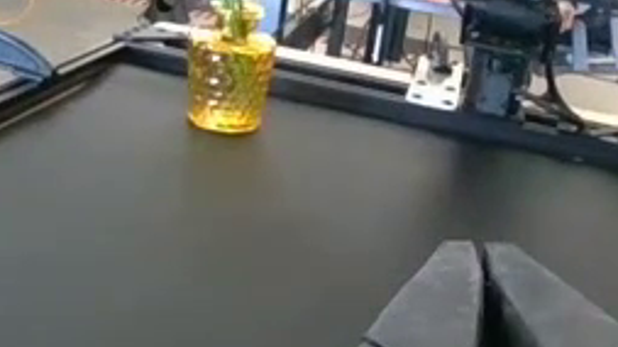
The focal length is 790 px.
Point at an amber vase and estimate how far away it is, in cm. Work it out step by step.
Position in the image: (230, 50)
Edges: (232, 20), (232, 133)
Span in the image = 133 − 20 = 113 px
True span ≈ 9.1 cm
Distance = focal length × true span / span in the image = 790 × 9.1 / 113 = 63.6 cm
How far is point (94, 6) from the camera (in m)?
4.195
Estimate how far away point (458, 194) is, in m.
0.620
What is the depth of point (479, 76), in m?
0.755
